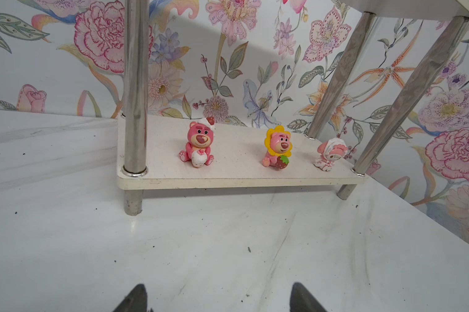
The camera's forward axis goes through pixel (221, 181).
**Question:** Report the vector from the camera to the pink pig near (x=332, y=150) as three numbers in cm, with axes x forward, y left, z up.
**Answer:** 38.8, -21.1, 4.8

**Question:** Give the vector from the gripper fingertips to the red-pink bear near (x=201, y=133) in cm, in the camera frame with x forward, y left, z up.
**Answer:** 19.2, 2.5, 10.7

